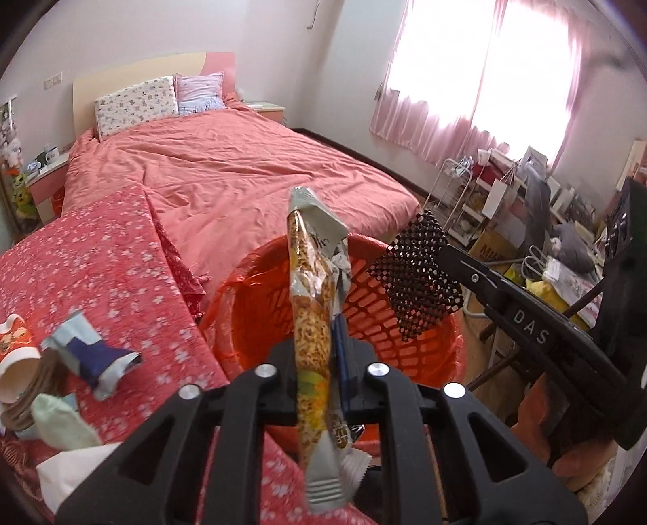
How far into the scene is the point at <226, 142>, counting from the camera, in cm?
111.6 cm
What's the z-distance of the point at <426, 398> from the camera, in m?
0.067 m
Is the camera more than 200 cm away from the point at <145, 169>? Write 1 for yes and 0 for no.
0
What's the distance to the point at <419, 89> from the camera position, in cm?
163.4 cm
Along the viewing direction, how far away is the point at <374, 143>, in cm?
223.8 cm
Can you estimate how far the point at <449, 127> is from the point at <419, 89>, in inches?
17.2 in
